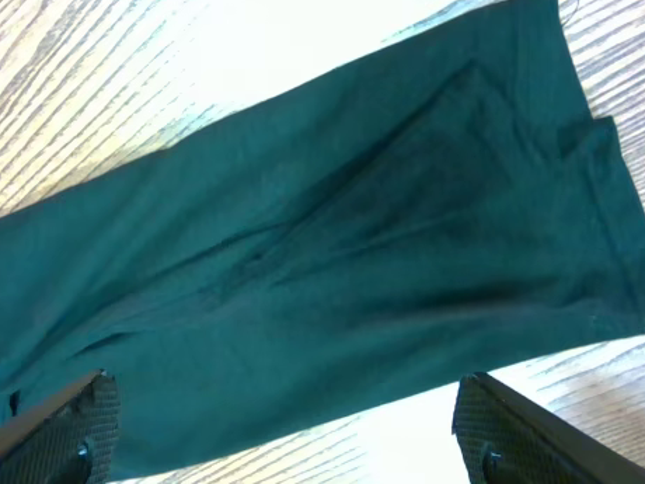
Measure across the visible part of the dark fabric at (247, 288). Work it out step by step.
Actual size: about 20.9 cm
Edge pixels: (192, 137), (298, 428)
Size in pixels = sqrt((298 - 192)^2 + (428 - 137)^2) = 310 px
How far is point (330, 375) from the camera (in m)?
0.299
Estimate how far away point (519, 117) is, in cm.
23.3
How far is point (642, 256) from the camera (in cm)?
23.7
